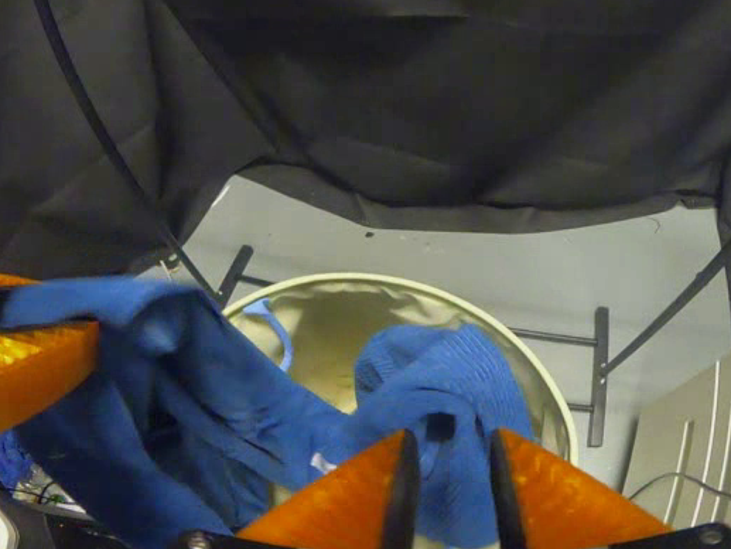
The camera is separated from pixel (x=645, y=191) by 875 mm.
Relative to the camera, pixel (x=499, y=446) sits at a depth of 142 mm.
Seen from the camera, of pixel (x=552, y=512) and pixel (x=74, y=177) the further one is pixel (x=74, y=177).
